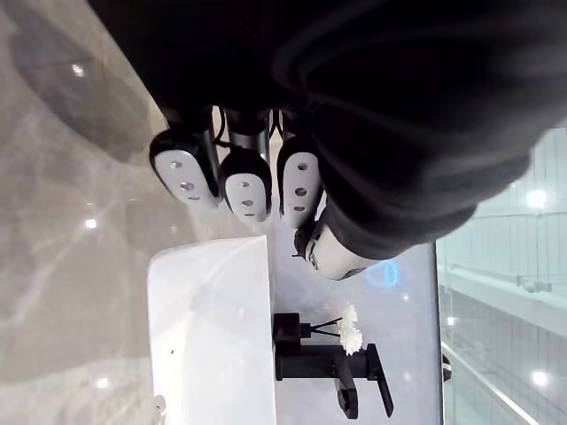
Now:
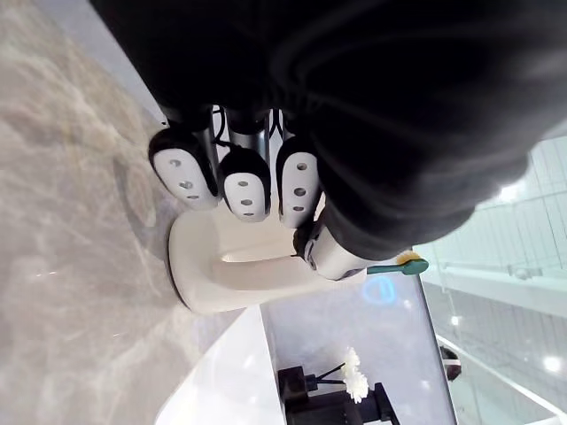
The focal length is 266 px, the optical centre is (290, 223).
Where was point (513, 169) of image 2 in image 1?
on the gripper
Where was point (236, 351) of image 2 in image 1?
[239, 282]
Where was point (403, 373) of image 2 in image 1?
[398, 341]
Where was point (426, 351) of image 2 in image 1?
[426, 325]
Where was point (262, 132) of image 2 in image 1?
on the gripper
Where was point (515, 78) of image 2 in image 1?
on the gripper
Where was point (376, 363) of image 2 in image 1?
[373, 327]
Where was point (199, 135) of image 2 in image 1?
on the gripper
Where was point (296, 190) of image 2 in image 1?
on the gripper
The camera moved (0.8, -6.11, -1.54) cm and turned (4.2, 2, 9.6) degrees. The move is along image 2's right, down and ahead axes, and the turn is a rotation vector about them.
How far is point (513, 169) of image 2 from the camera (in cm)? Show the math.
In image 1: it moves with the camera, so can't triangulate
Depth by eye ≈ 5.3 cm
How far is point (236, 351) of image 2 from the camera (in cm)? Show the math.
In image 1: (239, 282)
Lens distortion: small
With the camera's turn undone = (239, 282) rotated by (-4.2, -2, -9.6) degrees = (241, 312)
Parallax in y = 312 − 351 = -39 px
Pixels from centre = 312 − 223 = 89 px
Depth = (focal length × move down − pixels from centre × move ahead) ÷ parallax = (266 × (-6.11) − 89 × (-1.54)) ÷ (-39) = (-1625.26 − (-137.06)) ÷ (-39) = -1488.2 ÷ (-39) = 38.2 cm
